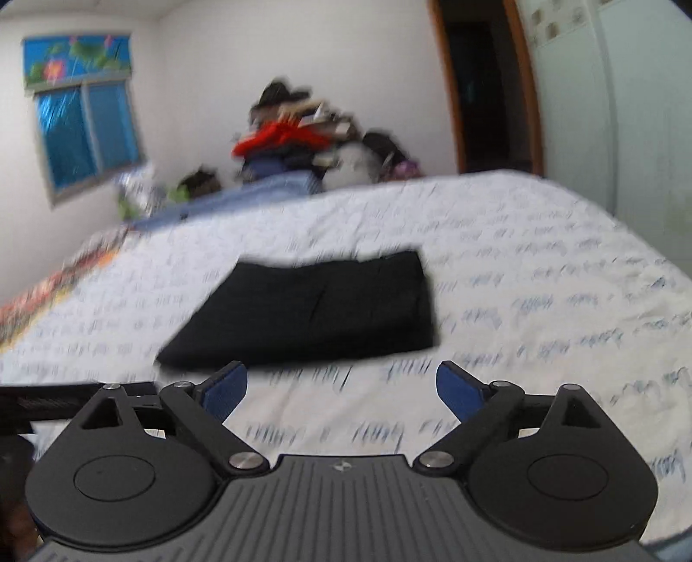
- What's the as-the-crow-flies distance from the spot at x=424, y=79 to the red garment near x=280, y=134?
- 1.31 meters
- Estimate depth: the spot at x=212, y=67.
- 2.43 meters
- In this image, which is closer: the spot at x=73, y=298 or the spot at x=171, y=189?
- the spot at x=73, y=298
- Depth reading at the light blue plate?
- no light blue plate in this image
